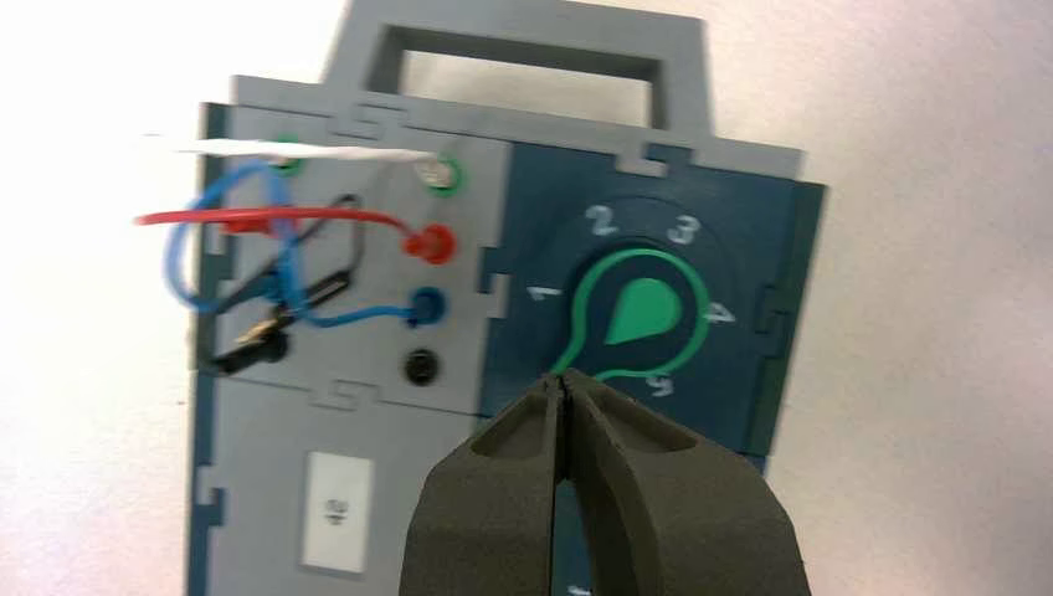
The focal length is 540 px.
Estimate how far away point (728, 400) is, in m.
0.19
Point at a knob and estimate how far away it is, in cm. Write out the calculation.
Location: (645, 311)
Edge pixels: (570, 303), (707, 328)
Size in the image = √((707 - 570)² + (328 - 303)²) = 139 px
Actual size ≈ 4.4 cm
Depth = focal length × actual size / size in the image = 540 × 4.4 / 139 = 17.1 cm
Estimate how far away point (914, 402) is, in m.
0.28
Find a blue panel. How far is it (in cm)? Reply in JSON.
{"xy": [765, 248], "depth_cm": 18.6}
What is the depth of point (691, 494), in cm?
7.5
